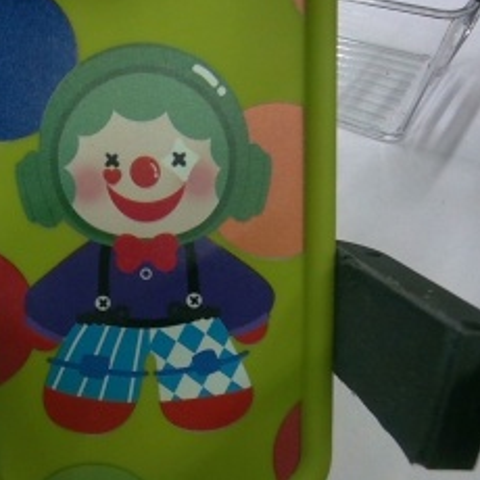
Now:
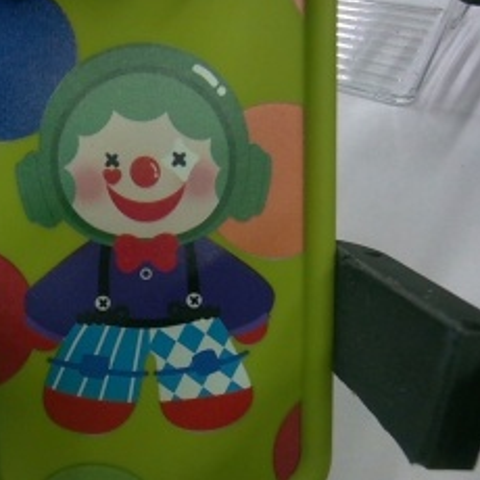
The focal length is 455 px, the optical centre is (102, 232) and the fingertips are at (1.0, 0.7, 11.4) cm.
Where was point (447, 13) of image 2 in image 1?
[434, 60]
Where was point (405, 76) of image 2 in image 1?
[394, 115]
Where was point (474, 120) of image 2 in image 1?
[454, 160]
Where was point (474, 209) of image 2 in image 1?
[453, 242]
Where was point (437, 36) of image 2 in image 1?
[424, 80]
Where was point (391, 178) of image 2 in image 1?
[378, 209]
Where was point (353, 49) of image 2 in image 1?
[346, 86]
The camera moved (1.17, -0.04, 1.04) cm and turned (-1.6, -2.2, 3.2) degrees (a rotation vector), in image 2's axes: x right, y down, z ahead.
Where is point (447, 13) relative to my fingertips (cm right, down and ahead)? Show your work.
Same point in image 1: (434, 60)
Lens distortion: small
Without the rotation = (434, 60) rotated by (1.6, 2.2, -3.2) degrees = (455, 20)
Disparity in x = 455 - 447 = 8 px, too small to triangulate
Depth by eye: about 21.6 cm
Right of the camera: about 16.6 cm
Down from the camera: about -10.5 cm
Offset = (right, down, depth) - fingertips = (16.6, -10.5, 21.6) - (1.0, 0.7, 11.4) = (15.6, -11.2, 10.2) cm
Between the fingers? no
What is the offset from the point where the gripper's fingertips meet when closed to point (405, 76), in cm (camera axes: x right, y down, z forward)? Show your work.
Same point in image 1: (394, 115)
Lens distortion: small
Without the rotation = (394, 115) rotated by (1.6, 2.2, -3.2) degrees = (414, 81)
Disparity in x = 414 - 405 = 9 px, too small to triangulate
Depth by eye: about 25.3 cm
Right of the camera: about 17.1 cm
Down from the camera: about -8.8 cm
Offset = (right, down, depth) - fingertips = (17.1, -8.8, 25.3) - (1.0, 0.7, 11.4) = (16.1, -9.5, 13.9) cm
Between the fingers? no
